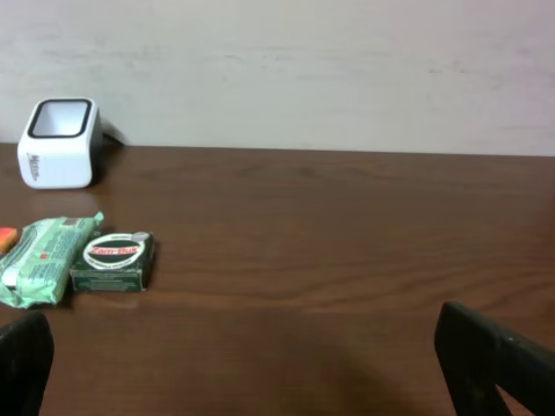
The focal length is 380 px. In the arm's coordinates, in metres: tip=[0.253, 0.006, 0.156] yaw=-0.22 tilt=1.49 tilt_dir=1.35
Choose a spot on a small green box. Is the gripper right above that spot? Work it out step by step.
Small green box: at (110, 267)
Where the gripper would land: below the image
Offset right in the image ≈ -0.109 m
Offset up in the image ≈ 0.191 m
Image right, in the arm's axes = (cos(yaw), sin(yaw)) = (cos(-0.22), sin(-0.22)) = (0.976, -0.218)
Image up, in the arm's axes = (-sin(yaw), cos(yaw)) = (0.218, 0.976)
Move = offset right · image right + offset up · image up = -0.109 · (0.976, -0.218) + 0.191 · (0.218, 0.976) = (-0.065, 0.210) m
New position = tip + move = (0.253, 0.006) + (-0.065, 0.210) = (0.188, 0.216) m
Distance to move = √((-0.065)² + 0.210²) = 0.220 m
Lined up (within 0.02 m)? 0.220 ≥ 0.02, so no
